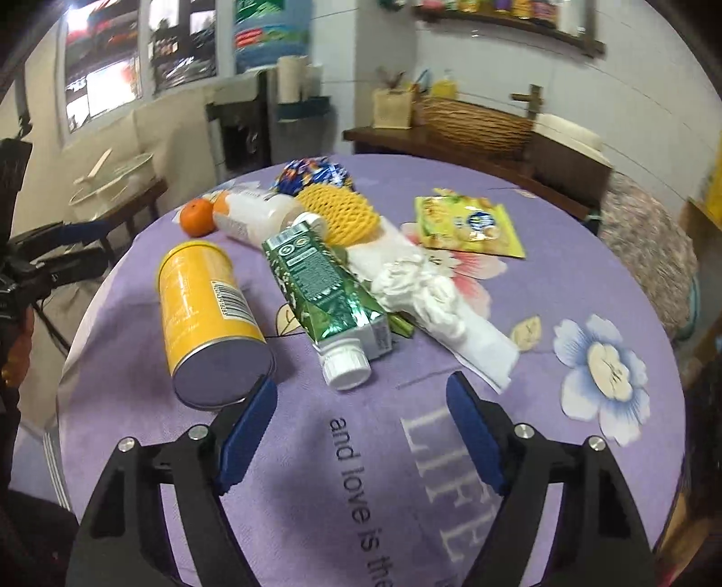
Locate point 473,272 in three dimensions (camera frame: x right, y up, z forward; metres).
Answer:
(0.112, 0.032, 0.263)

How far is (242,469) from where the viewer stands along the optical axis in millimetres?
68

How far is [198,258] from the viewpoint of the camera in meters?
0.173

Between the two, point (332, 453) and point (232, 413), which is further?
point (332, 453)

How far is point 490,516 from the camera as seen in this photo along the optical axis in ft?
0.371

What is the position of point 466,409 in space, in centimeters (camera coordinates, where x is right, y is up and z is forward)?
(3.7, -3.8, 8.9)

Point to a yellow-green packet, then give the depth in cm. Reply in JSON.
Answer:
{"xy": [469, 224], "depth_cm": 31.1}

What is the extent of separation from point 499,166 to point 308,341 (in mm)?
669

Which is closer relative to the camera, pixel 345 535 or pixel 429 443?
pixel 345 535

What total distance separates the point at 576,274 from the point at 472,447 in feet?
1.018

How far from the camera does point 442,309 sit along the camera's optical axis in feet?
0.554

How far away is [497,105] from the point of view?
78.6 cm

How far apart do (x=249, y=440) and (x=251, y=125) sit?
1004 millimetres

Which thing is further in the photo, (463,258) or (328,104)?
(328,104)

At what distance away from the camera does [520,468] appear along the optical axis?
5.4cm

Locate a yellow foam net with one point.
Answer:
[338,212]

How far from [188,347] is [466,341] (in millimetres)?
173

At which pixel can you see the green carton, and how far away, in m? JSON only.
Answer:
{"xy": [325, 285], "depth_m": 0.173}

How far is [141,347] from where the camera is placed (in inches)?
7.49

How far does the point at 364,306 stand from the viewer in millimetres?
162
